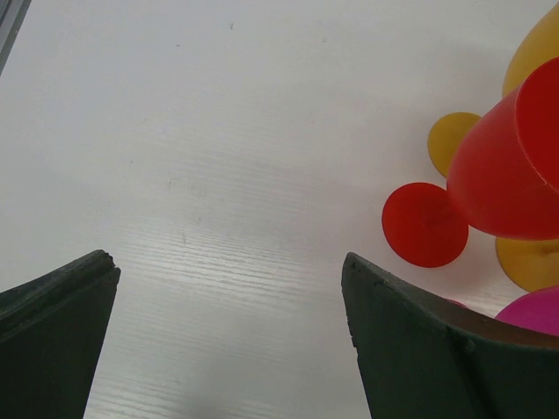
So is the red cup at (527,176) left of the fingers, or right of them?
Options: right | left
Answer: right
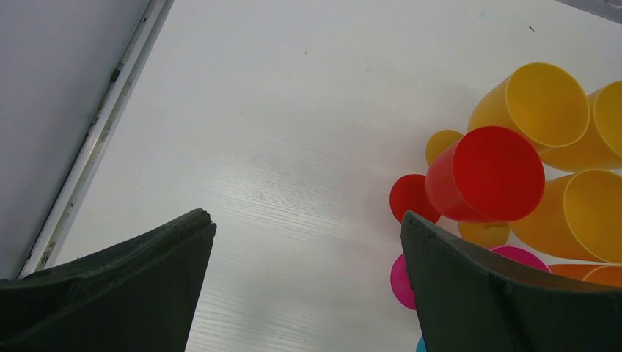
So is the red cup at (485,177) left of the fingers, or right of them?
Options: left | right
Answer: right
